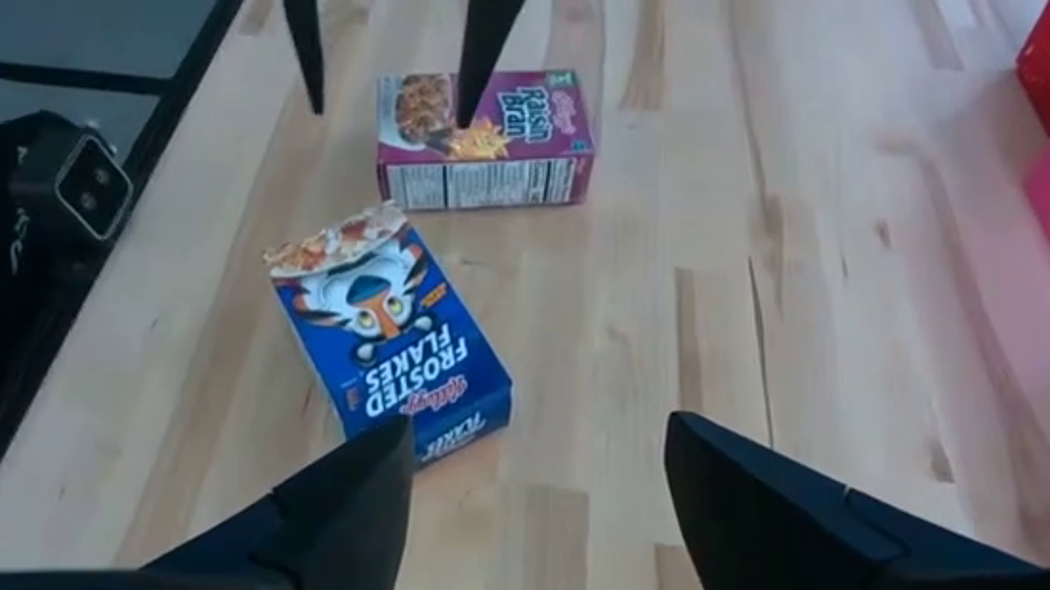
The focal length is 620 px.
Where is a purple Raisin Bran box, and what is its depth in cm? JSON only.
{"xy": [512, 161], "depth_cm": 33.8}
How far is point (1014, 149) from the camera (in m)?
0.410
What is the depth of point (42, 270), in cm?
33.8
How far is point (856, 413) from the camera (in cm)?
31.2
